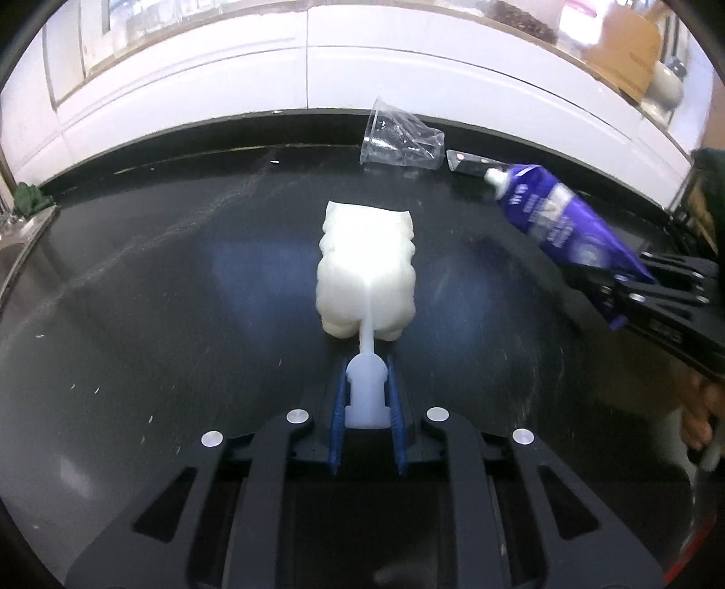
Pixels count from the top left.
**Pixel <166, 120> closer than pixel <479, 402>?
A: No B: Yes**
A

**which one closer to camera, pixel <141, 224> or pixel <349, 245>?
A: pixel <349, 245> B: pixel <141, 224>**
A

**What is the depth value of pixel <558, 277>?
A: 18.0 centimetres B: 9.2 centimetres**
A

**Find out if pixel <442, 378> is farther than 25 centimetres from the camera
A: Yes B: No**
B

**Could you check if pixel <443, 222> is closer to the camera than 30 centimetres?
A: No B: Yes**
B

